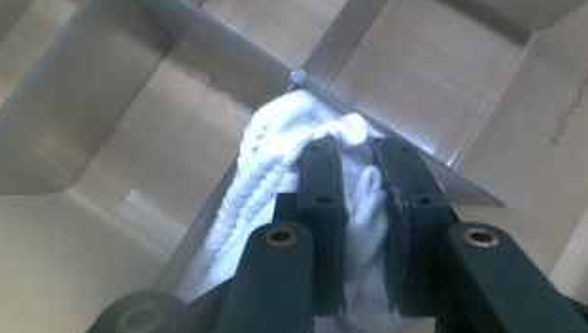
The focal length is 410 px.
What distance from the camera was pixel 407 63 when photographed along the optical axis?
5.81 inches

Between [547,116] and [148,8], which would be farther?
[148,8]

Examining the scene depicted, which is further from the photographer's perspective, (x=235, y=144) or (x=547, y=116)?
(x=235, y=144)

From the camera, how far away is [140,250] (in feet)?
0.485

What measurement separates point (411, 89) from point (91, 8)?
0.104 metres

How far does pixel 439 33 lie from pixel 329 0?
0.043 m

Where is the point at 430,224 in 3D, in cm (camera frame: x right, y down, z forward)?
(2.3, 1.0, 6.8)

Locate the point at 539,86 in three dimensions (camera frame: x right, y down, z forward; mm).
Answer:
(73, -24, 116)

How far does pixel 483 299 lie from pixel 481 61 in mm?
117

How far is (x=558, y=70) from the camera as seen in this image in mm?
110

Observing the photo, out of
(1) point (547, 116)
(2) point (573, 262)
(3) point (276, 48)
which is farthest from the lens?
(3) point (276, 48)

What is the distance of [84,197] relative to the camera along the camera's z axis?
0.155m

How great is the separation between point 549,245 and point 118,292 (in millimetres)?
105

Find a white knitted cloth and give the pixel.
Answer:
[263, 156]

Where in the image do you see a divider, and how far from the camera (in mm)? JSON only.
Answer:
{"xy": [199, 17], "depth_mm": 108}

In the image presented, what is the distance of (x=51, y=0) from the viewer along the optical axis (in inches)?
6.35

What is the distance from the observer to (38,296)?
3.75 inches

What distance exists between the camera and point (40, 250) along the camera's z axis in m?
0.112

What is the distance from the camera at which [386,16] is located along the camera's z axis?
0.149 meters
